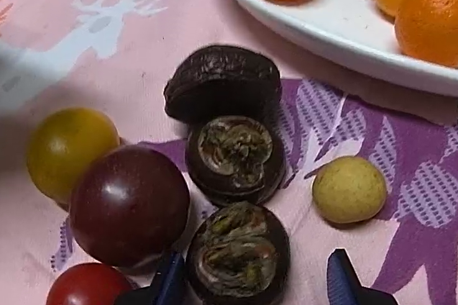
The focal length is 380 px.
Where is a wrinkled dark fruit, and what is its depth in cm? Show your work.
Position in the image: (239, 251)
Opposite edges: (189, 249), (288, 268)
Size in pixels = sqrt((288 - 189)^2 + (268 - 249)^2) = 101 px
True size ≈ 3.2 cm
Distance = focal length * true size / size in pixels = 380 * 3.2 / 101 = 12.0 cm
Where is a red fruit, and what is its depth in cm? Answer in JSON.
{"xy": [84, 293], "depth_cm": 10.0}
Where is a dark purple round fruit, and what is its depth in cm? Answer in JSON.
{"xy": [128, 206], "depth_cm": 11.0}
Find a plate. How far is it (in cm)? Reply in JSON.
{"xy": [363, 46], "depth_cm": 13.9}
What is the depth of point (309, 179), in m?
0.151
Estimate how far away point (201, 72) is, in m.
0.137
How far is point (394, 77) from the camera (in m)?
0.151
